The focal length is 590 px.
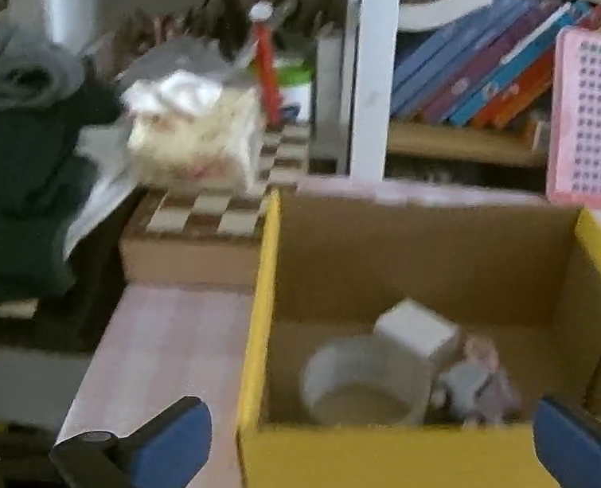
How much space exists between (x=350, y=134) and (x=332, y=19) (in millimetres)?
214

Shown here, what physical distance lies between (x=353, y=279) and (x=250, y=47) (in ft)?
1.36

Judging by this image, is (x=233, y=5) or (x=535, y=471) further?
(x=233, y=5)

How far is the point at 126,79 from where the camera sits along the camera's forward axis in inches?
26.42

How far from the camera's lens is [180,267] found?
1.666 ft

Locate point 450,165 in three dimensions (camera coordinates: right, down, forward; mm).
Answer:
(194, -103, 751)

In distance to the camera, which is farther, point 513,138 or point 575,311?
point 513,138

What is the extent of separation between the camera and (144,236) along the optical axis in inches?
19.78

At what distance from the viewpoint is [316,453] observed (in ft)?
0.81

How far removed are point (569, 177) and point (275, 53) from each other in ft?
1.35

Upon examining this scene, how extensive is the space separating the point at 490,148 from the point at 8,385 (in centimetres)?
101.3

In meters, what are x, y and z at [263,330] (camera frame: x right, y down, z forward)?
(-0.019, 0.044, 0.300)

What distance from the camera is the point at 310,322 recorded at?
18.82 inches

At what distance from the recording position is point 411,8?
63.2 cm

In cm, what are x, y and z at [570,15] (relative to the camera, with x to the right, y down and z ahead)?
(33.4, -29.5, 65.7)

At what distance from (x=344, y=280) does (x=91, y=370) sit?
0.21 metres

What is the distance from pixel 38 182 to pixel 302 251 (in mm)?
262

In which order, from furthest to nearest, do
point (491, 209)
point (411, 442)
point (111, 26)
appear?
point (111, 26) → point (491, 209) → point (411, 442)

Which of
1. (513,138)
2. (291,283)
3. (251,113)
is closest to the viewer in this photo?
(291,283)

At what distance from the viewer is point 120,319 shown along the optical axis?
18.91 inches

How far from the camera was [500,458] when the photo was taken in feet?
0.82

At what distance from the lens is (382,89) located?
2.136 feet

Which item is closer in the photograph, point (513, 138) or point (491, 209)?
point (491, 209)
